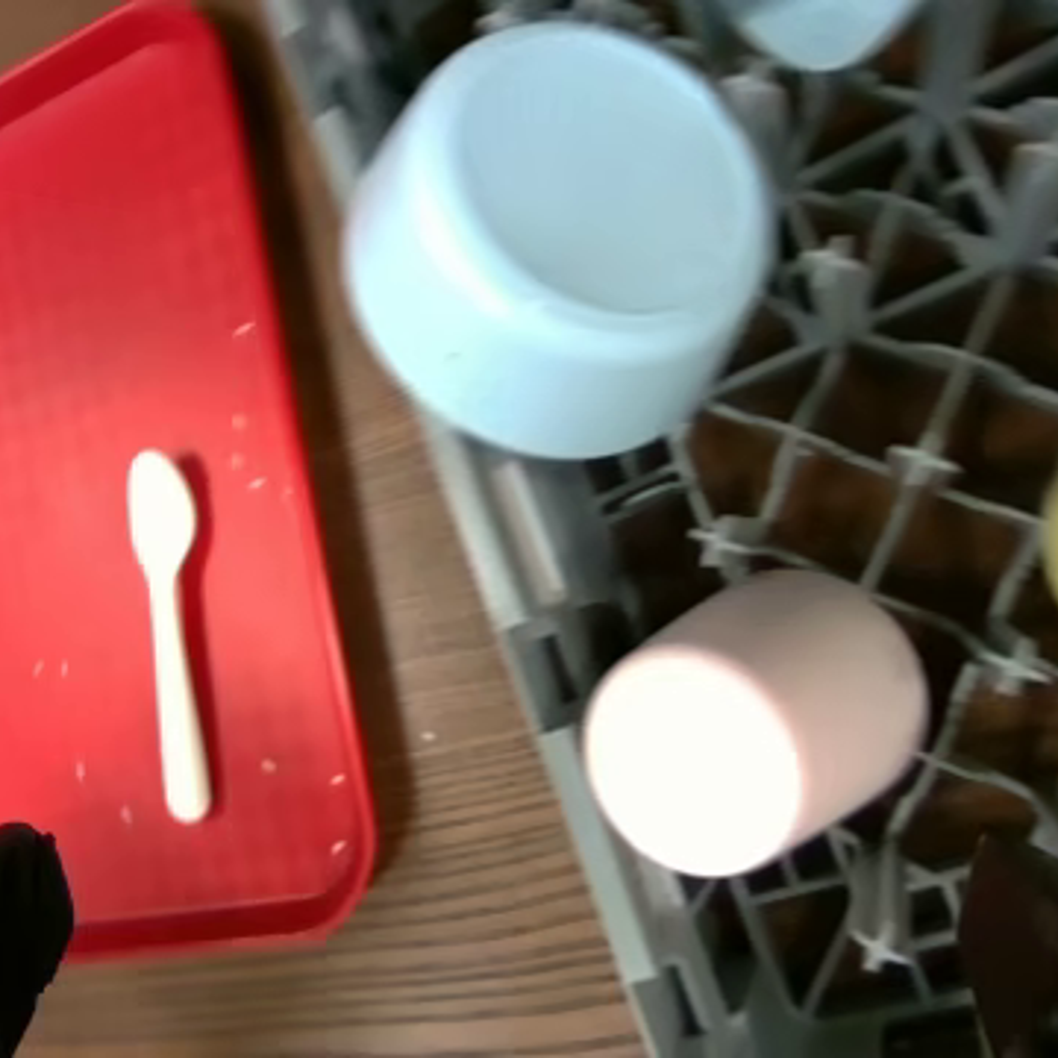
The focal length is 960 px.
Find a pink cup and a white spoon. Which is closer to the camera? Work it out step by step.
Pink cup: at (759, 715), depth: about 21.6 cm
White spoon: at (166, 518), depth: about 40.9 cm
Compare the depths: 21.6 < 40.9
Closer to the camera: pink cup
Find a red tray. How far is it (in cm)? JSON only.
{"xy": [27, 298], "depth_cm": 45.5}
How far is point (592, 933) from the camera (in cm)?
34.9
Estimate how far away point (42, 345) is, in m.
0.451
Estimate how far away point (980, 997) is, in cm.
9.2
